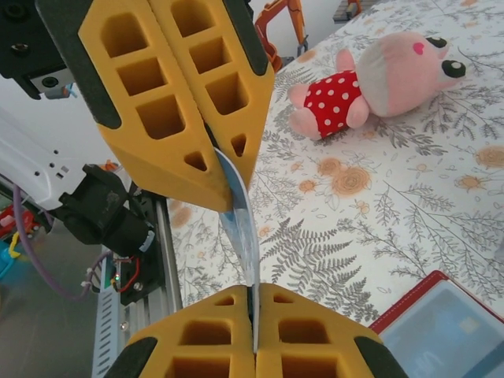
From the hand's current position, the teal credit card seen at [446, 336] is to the right.
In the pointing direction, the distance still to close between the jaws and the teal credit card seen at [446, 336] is 8.7 centimeters.
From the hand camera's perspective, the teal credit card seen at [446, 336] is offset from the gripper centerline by 12.8 centimeters down.
